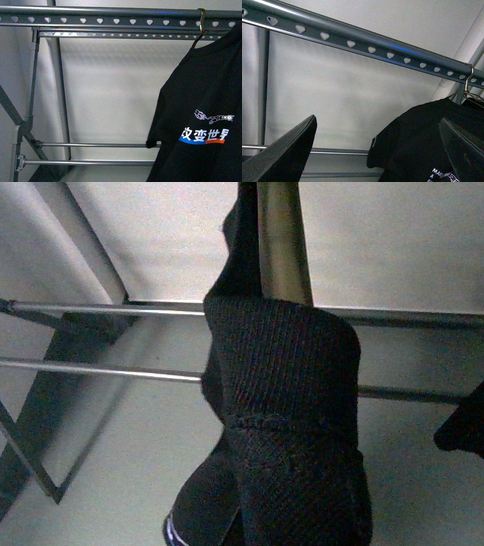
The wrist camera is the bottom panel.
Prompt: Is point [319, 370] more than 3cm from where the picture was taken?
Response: yes

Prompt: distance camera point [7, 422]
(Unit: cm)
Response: The estimated depth of point [7, 422] from the camera is 106.7cm.

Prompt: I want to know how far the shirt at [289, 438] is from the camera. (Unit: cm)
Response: Relative to the camera, the shirt at [289, 438] sits at a depth of 6.5cm.

